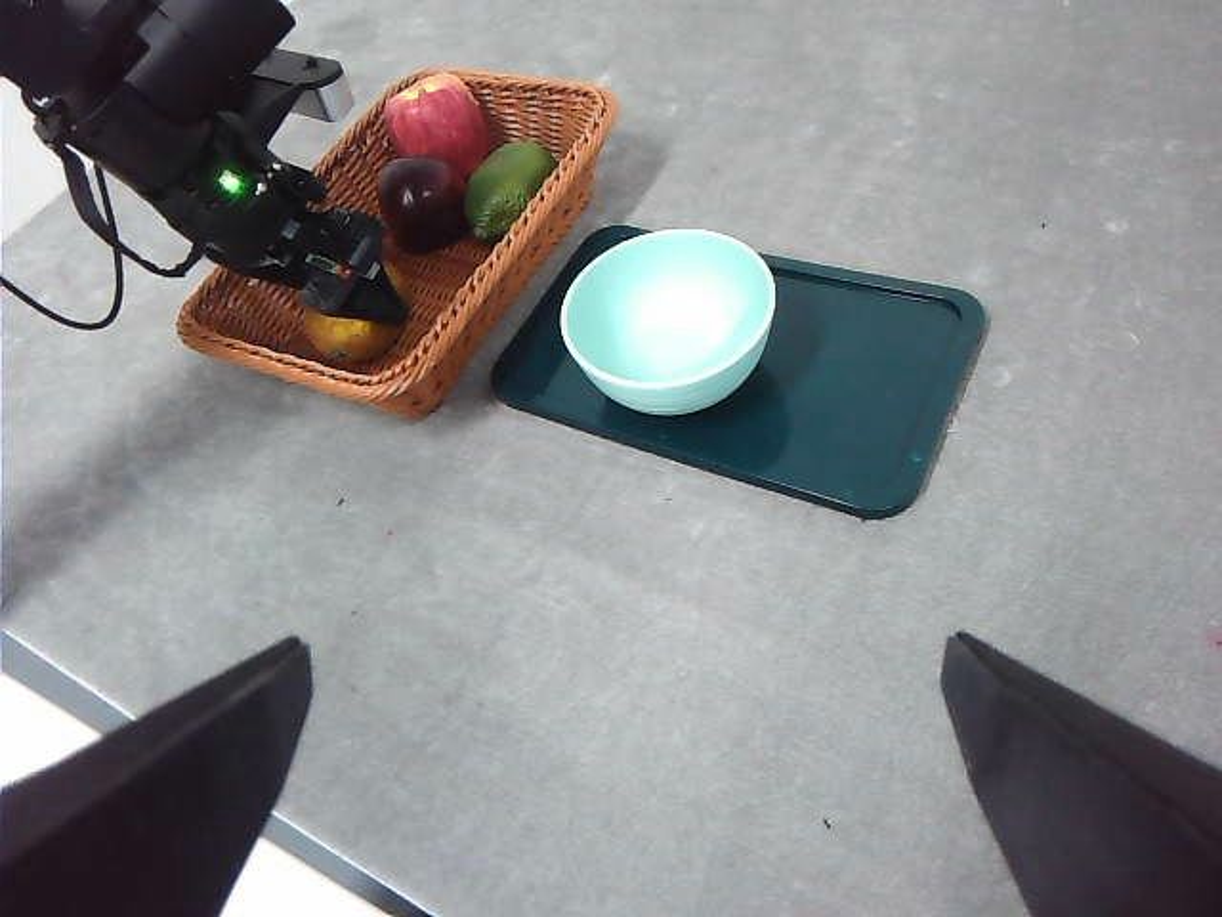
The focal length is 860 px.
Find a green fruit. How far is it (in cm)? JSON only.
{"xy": [503, 184], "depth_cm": 56.3}
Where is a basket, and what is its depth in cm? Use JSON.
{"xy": [459, 325], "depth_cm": 49.8}
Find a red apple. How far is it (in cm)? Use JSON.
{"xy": [436, 119], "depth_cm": 59.7}
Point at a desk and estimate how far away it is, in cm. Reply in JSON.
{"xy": [571, 612], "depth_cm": 43.8}
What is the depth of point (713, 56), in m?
0.707
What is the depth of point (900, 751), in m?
0.373
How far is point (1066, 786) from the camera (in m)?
0.093
